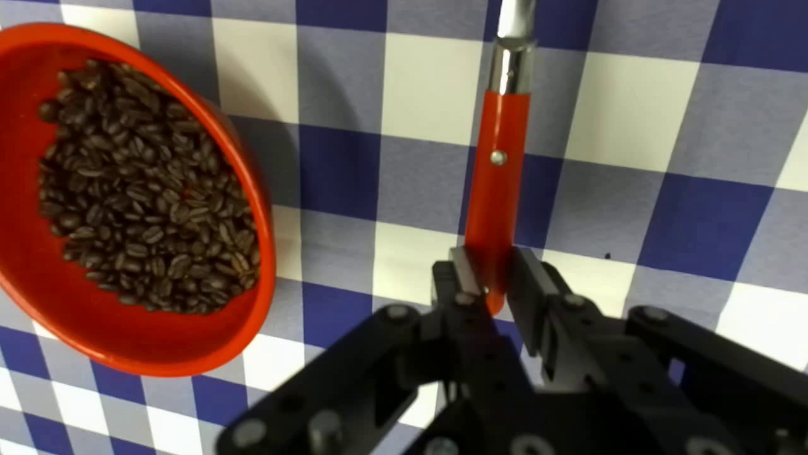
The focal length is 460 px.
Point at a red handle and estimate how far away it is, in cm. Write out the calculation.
Position in the image: (506, 108)
Endpoints: (469, 199), (517, 204)
Apparent size = √((517 - 469)² + (204 - 199)²) = 48 px
True size ≈ 1.6 cm
Depth = focal length · true size / apparent size = 460 · 1.6 / 48 = 15.3 cm
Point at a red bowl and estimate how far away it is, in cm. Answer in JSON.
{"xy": [144, 343], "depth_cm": 24.9}
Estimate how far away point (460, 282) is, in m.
0.14
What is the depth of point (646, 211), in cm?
20.3
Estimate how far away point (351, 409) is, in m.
0.09
